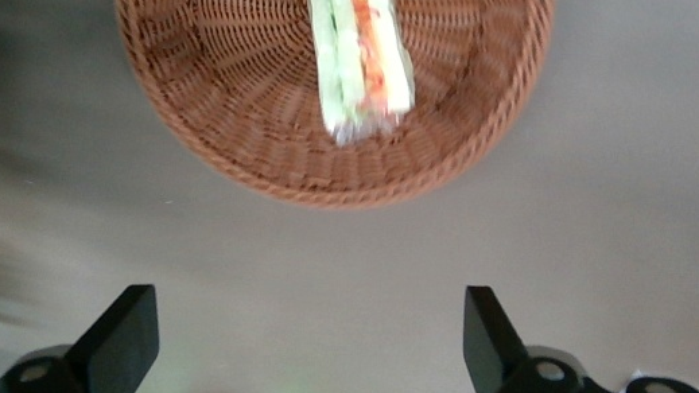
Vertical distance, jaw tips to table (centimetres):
27.3
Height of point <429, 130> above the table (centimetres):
2.8
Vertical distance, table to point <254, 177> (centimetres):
5.5
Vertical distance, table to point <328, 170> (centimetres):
3.7
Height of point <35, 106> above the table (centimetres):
0.0
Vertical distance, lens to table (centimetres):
39.8
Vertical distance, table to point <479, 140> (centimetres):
5.9
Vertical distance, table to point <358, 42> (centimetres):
10.4
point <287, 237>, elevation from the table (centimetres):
0.0
